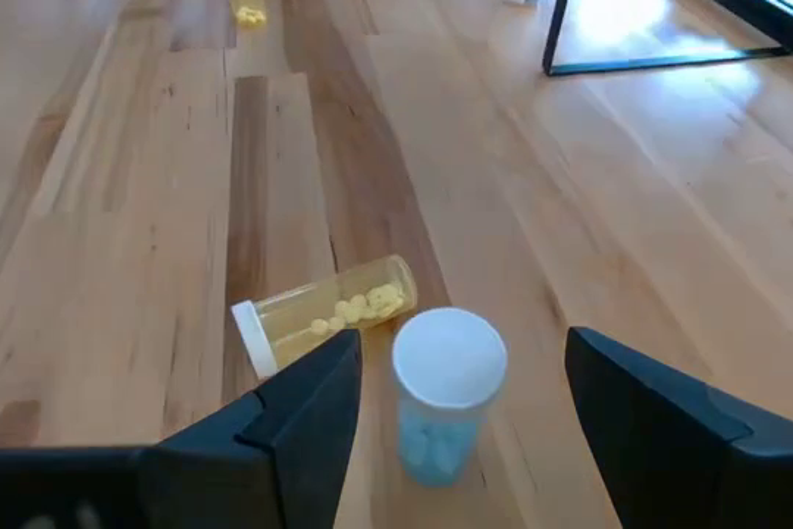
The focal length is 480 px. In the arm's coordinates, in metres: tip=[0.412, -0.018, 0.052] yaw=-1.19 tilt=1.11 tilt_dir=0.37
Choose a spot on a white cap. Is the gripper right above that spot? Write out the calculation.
White cap: at (451, 359)
Spot straight below the gripper: (473, 346)
Error right in the picture: about -0.006 m
Error up in the picture: about -0.003 m
Picture right, in the arm's axes = (cos(yaw), sin(yaw)) = (cos(-1.19), sin(-1.19)) = (0.372, -0.928)
Picture up, in the arm's axes = (-sin(yaw), cos(yaw)) = (0.928, 0.372)
Move = error right * picture right + error up * picture up = -0.006 * (0.372, -0.928) + (-0.003) * (0.928, 0.372) = (-0.005, 0.004) m
New position = tip + move = (0.412, -0.018) + (-0.005, 0.004) = (0.407, -0.014) m
Distance to move = sqrt((-0.005)^2 + 0.004^2) = 0.006 m
Lined up (within 0.02 m)? 0.006 < 0.02, so yes
